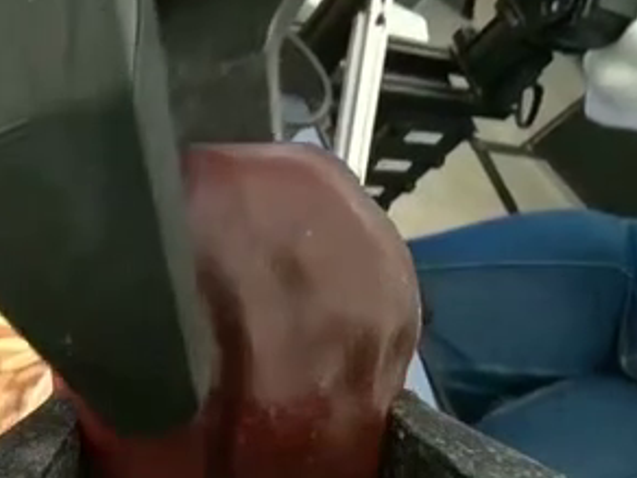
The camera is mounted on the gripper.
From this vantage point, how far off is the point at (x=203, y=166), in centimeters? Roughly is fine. 9 cm
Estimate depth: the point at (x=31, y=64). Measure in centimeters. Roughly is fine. 6 cm
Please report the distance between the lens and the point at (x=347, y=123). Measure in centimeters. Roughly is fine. 56 cm
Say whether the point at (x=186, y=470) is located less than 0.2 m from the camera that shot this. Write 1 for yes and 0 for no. 1
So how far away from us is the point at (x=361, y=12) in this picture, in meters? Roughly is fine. 0.55 m
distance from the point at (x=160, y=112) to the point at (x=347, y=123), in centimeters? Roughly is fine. 50 cm
